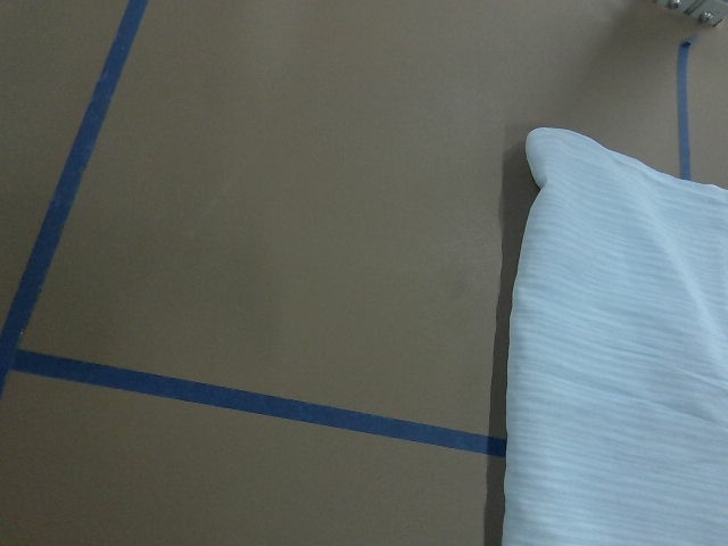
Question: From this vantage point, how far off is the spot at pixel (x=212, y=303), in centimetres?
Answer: 27.4 cm.

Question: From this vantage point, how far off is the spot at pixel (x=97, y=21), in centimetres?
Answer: 30.2 cm.

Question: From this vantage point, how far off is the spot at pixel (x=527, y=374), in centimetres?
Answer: 30.1 cm.

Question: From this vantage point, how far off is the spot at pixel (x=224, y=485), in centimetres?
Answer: 25.1 cm.

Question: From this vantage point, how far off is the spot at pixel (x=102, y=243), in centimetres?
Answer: 26.7 cm.

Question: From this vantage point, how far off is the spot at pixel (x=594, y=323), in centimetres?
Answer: 32.2 cm.

